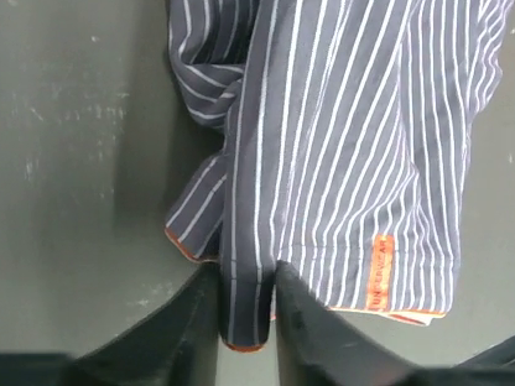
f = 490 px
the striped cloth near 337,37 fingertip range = 7.7 centimetres
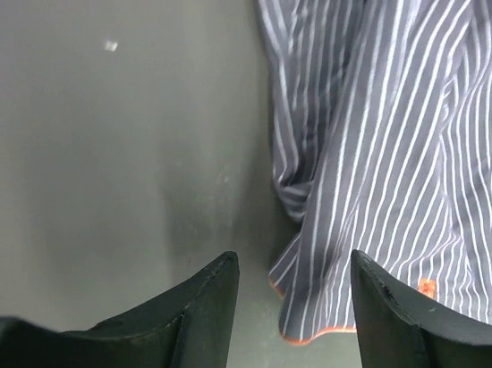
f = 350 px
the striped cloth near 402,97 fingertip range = 8.5 centimetres
